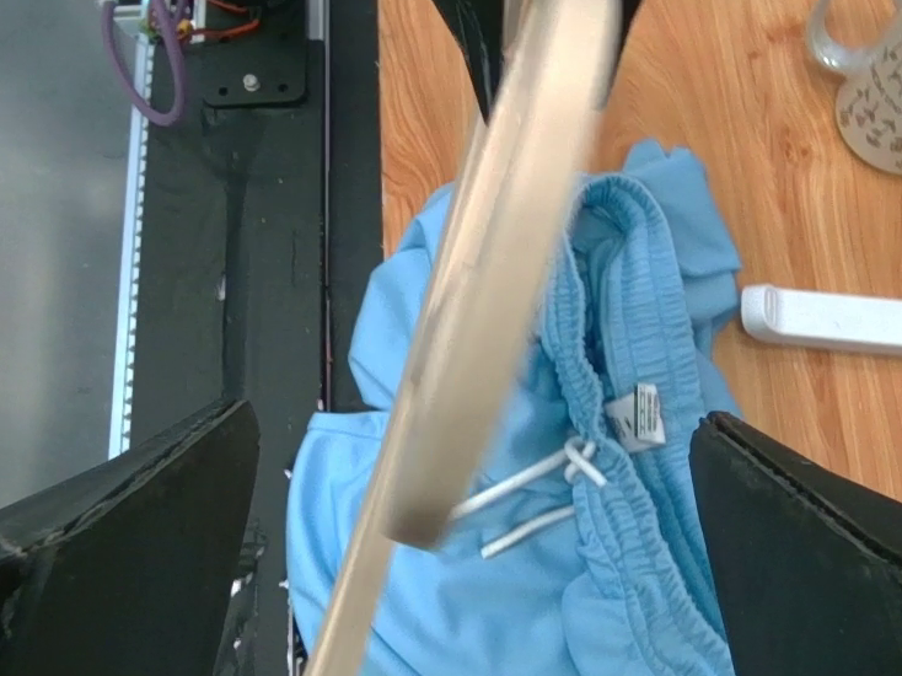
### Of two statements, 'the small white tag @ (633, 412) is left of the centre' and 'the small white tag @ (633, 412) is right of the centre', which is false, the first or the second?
the first

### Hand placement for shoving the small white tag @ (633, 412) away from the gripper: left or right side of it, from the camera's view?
left

